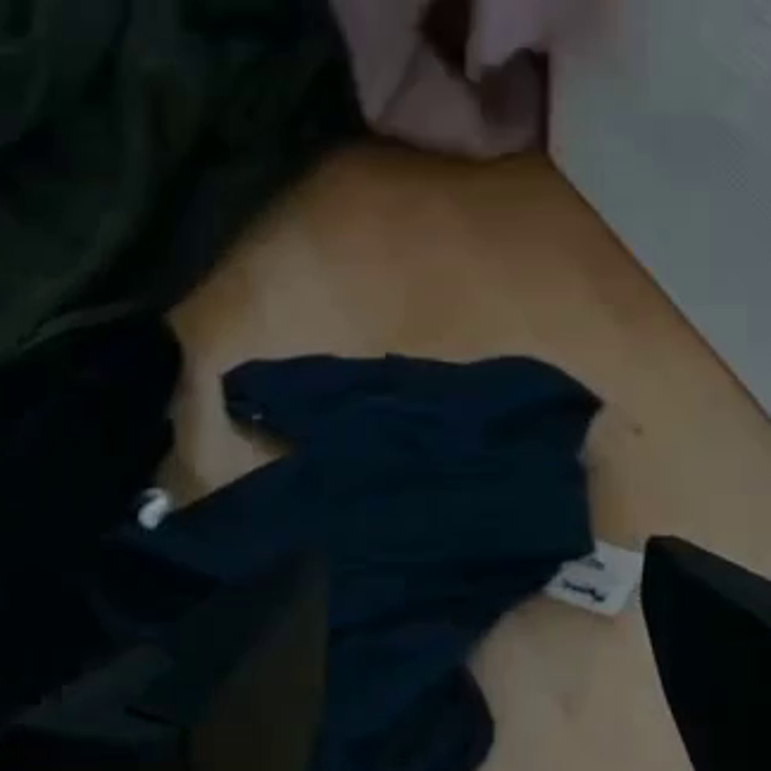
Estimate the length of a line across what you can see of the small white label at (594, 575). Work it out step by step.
True span ≈ 3.3 cm
Edge pixels: (584, 608), (606, 543)
Span in the image = √((606 − 584)² + (608 − 543)²) = 69 px
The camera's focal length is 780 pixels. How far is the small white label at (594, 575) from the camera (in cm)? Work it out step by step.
Depth = focal length × true span / span in the image = 780 × 3.3 / 69 = 37.3 cm
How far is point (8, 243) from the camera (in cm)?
37.9
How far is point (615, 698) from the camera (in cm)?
32.5
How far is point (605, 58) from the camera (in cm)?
38.5
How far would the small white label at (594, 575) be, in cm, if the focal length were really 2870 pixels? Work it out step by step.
Depth = focal length × true span / span in the image = 2870 × 3.3 / 69 = 137.3 cm
